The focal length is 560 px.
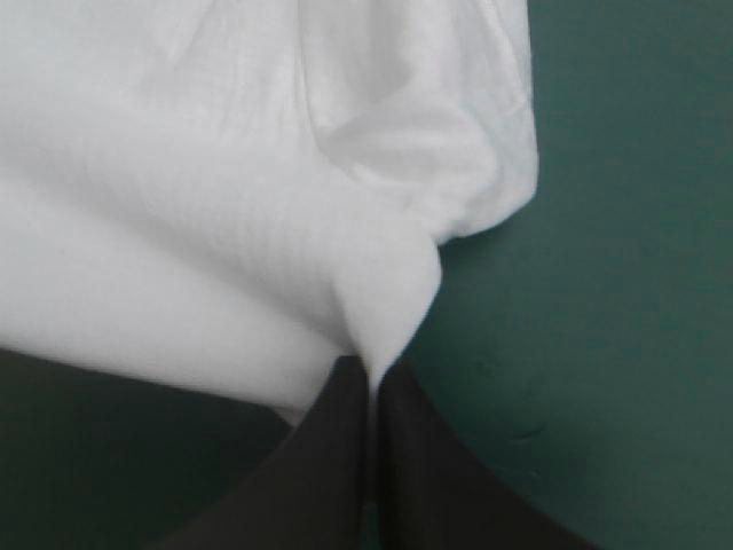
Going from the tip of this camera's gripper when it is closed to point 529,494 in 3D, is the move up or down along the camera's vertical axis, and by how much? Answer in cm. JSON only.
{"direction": "down", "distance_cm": 3.3}

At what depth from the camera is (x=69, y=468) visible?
16.5cm

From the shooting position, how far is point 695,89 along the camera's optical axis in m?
0.16

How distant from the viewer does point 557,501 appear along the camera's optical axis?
0.15 m

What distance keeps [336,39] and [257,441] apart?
0.12 m

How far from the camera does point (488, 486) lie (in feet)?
0.24

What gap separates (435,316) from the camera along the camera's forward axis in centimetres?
16.0

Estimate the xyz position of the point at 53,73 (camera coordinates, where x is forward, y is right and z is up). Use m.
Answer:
(0.167, -0.091, 0.051)

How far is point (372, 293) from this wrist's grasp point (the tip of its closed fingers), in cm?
2.7

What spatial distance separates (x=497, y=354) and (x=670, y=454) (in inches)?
1.98

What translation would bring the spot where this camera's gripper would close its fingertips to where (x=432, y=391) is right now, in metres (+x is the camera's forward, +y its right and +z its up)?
(0.036, 0.017, -0.008)

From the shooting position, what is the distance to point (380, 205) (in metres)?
0.15

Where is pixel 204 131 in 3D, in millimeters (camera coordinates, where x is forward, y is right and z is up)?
(163, -46, 34)

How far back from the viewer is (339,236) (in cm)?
14.6

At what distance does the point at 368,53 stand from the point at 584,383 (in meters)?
0.11

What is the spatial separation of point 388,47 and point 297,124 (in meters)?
0.03

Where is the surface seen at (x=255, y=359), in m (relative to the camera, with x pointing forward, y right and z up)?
(0.148, -0.029, -0.029)

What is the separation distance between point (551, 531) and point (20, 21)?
0.20m

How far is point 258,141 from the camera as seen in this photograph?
0.534 ft

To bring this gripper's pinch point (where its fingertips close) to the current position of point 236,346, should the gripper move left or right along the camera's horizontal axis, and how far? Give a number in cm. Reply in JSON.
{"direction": "left", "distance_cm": 3.5}

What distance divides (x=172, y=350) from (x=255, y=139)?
63 millimetres

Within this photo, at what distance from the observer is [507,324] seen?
158mm
